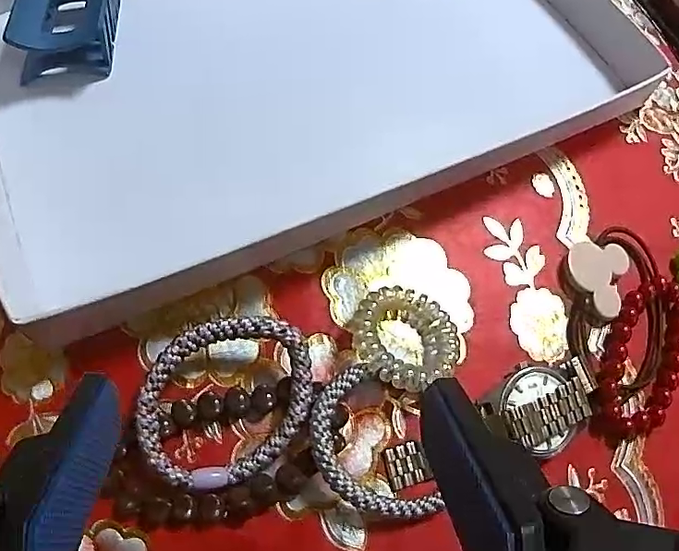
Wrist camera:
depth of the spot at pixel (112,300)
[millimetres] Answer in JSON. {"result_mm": 171}
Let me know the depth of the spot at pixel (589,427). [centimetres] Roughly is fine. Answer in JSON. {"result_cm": 21}
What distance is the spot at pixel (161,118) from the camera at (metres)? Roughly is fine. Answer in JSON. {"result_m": 0.23}
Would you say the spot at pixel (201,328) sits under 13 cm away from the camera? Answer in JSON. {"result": false}
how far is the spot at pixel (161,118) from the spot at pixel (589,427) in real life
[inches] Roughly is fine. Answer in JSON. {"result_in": 9}
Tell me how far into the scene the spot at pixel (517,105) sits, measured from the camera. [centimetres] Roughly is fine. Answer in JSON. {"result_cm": 27}
